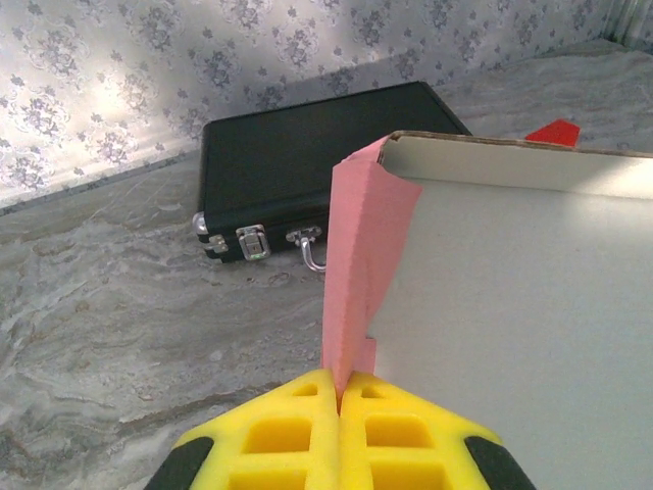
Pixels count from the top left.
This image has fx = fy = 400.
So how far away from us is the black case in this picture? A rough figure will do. 43 cm
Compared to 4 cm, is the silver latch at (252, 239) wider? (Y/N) N
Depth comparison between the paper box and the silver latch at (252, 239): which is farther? the silver latch
